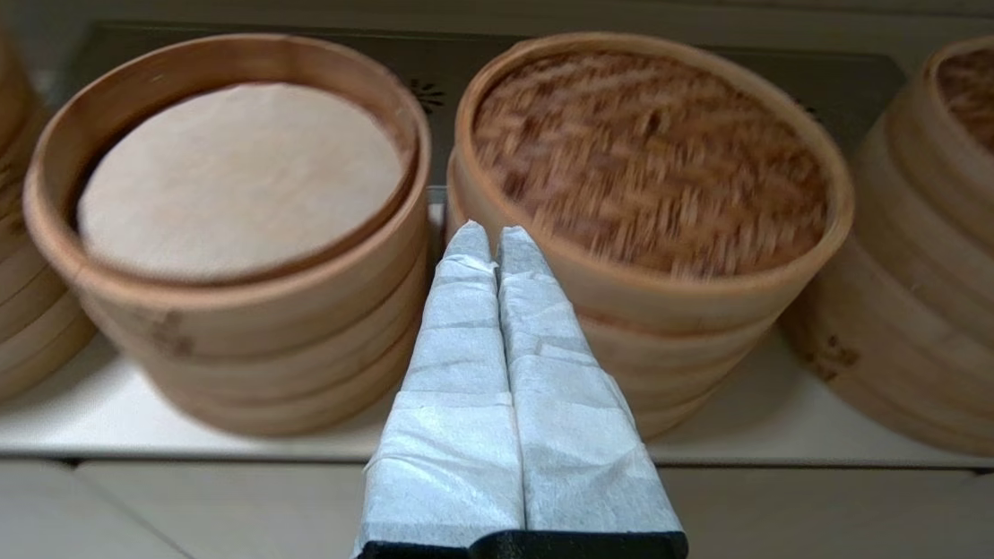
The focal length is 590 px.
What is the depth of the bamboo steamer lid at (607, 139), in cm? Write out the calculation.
Physical size ≈ 26.5 cm
Edges: (503, 55), (796, 293)
Apparent size = √((796 - 503)² + (293 - 55)²) = 377 px
Depth = focal length · physical size / apparent size = 590 · 26.5 / 377 = 41.5 cm
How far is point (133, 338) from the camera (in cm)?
38.3
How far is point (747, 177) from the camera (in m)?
0.389
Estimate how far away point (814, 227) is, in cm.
37.1
